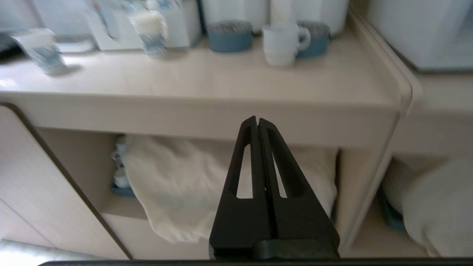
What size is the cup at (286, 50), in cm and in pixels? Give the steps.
True span ≈ 8.9 cm
Opposite edges: (286, 23), (286, 66)
Span in pixels = 66 - 23 = 43 px
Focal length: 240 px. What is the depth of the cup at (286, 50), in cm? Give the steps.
Depth = focal length · true span / span in pixels = 240 · 8.9 / 43 = 49.7 cm
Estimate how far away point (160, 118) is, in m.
0.50
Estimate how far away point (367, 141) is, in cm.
44.2
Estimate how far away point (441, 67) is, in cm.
43.2
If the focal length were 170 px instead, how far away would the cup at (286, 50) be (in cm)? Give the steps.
Depth = focal length · true span / span in pixels = 170 · 8.9 / 43 = 35.2 cm
